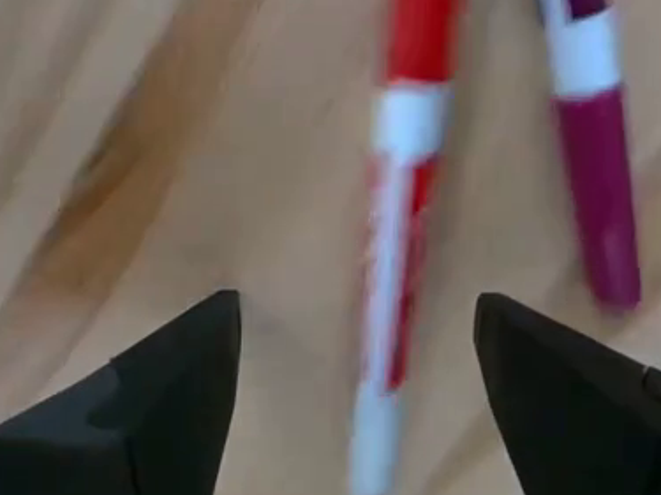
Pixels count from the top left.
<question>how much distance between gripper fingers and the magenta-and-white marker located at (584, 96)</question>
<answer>approx 5.6 centimeters</answer>
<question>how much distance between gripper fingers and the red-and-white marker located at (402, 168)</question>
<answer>approx 3.0 centimeters</answer>
